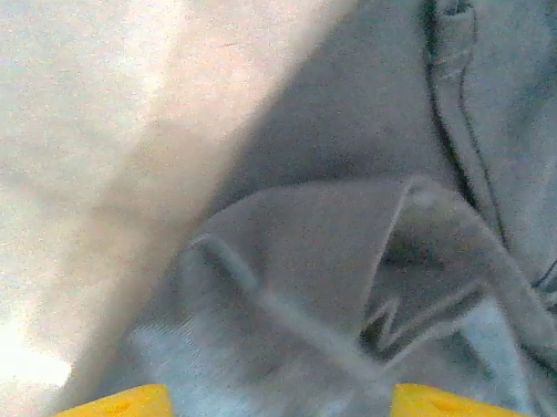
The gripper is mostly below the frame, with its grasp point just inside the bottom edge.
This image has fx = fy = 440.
Up or down, and how much, to bring the fingers in line with the grey cloth @ (275, 287) in the wrist camera picture?
1.6 cm up.
If the end effector travels 1 cm straight along where it's pointed, does it stop short of the grey cloth @ (275, 287)?
Options: No | Yes
Yes
